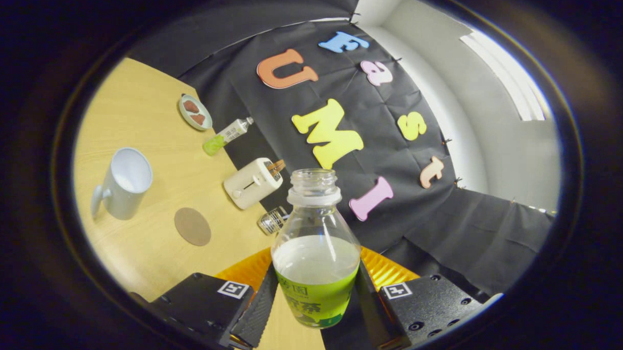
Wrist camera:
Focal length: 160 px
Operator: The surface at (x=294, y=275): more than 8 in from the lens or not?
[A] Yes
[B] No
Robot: B
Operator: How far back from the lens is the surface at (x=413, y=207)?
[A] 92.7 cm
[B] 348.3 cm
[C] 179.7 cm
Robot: A
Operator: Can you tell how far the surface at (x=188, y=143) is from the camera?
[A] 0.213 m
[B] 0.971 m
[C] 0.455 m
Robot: C
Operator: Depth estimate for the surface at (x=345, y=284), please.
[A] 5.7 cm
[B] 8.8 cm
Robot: B
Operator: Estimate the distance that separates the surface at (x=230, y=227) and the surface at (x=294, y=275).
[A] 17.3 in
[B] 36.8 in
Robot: A
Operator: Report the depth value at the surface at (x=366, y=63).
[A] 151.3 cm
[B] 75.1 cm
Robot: B
